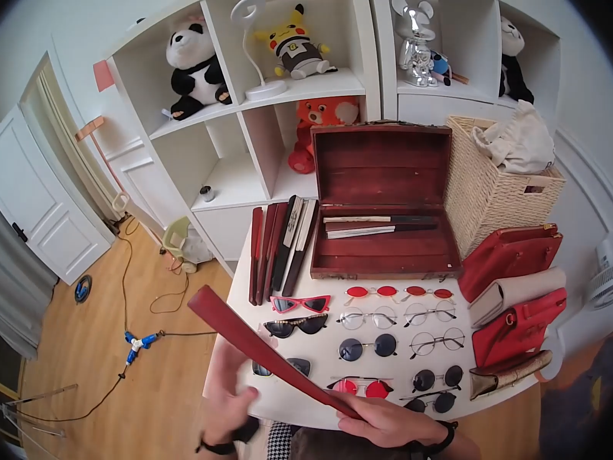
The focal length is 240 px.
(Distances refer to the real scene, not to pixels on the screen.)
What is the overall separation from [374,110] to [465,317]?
1.845ft

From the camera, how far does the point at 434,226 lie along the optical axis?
0.609 metres

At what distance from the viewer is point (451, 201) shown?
0.586m

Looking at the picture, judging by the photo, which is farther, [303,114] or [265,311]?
[303,114]

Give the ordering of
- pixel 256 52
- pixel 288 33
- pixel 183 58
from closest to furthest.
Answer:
pixel 183 58 → pixel 288 33 → pixel 256 52

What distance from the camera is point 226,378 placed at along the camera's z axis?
0.225 m

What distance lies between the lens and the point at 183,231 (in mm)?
1495

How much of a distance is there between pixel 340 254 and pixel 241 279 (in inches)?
10.61

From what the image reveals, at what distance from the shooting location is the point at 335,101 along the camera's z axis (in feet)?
2.130

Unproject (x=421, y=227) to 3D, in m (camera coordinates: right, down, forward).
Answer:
(0.330, -0.008, 0.617)

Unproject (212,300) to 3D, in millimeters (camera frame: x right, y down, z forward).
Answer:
(-92, 71, 211)

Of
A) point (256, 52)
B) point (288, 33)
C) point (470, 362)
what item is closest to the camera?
point (470, 362)

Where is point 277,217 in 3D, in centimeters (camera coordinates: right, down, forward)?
(-8.6, -3.7, 70.0)

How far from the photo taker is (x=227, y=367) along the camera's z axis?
0.236 meters

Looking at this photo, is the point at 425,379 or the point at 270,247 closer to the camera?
the point at 425,379

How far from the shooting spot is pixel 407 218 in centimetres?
62.8

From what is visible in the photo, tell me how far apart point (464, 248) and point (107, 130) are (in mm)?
1786

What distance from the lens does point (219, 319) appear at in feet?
0.683

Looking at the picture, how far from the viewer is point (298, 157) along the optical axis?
810 millimetres

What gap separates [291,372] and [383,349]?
309 millimetres

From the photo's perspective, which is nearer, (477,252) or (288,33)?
(477,252)

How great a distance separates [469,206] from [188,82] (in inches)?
33.51

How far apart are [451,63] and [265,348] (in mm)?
983
